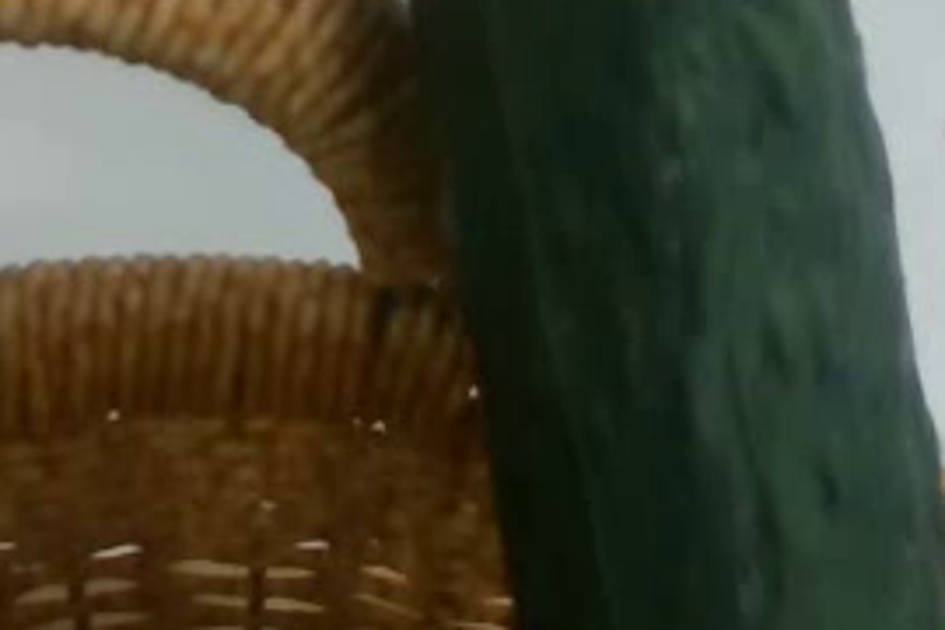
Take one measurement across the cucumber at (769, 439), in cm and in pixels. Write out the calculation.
True size ≈ 3.5 cm
Edge pixels: (494, 485), (926, 413)
Size in pixels = √((926 − 494)² + (485 − 413)²) = 438 px
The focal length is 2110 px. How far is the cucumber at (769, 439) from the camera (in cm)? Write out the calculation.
Distance = focal length × true size / size in pixels = 2110 × 3.5 / 438 = 16.9 cm
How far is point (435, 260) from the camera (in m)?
0.211
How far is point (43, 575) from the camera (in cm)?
25.2
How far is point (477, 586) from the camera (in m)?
0.242
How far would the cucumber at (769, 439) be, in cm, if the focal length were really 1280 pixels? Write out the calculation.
Distance = focal length × true size / size in pixels = 1280 × 3.5 / 438 = 10.2 cm
